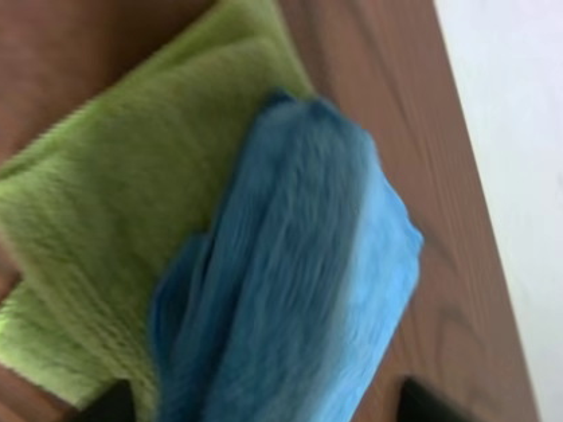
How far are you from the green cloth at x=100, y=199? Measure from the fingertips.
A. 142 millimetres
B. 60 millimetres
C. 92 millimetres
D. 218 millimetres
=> C
